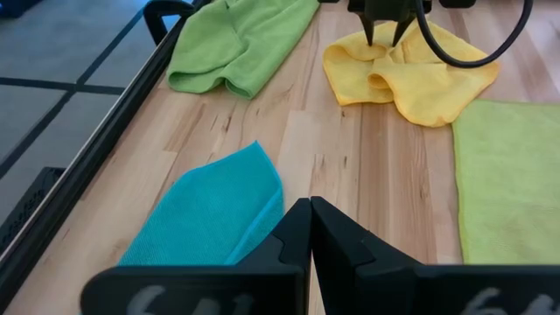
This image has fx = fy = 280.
Toward the lime green towel at x=506, y=132, how far does the teal towel at x=219, y=211 need to go in each camera direction: left/right, up/down, forward/back?
[a] left by 34 centimetres / down by 9 centimetres / forward by 3 centimetres
[b] right by 34 centimetres / down by 9 centimetres / forward by 3 centimetres
[c] right by 34 centimetres / up by 9 centimetres / forward by 3 centimetres
[d] left by 34 centimetres / up by 9 centimetres / forward by 3 centimetres
[c] right by 34 centimetres / up by 9 centimetres / forward by 3 centimetres
right or left: to end up in the horizontal centre of the frame, which way does the yellow towel at x=380, y=73 move?
[a] left
[b] right
[a] left
Starting at the yellow towel at x=380, y=73 in the picture, would you move down or up to reach the lime green towel at x=506, y=132?
[a] down
[b] up
[a] down
i'm wondering: would 50 centimetres forward leave the fingertips short of the yellow towel at x=380, y=73?
[a] Yes
[b] No
[b] No
